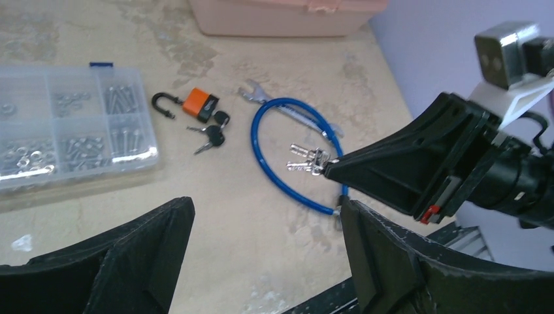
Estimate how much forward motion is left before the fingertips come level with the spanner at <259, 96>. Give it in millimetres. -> 334 mm
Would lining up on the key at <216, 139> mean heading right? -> no
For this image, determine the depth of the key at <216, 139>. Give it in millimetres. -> 426 mm
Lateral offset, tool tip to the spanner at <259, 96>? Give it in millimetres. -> 31 mm to the left
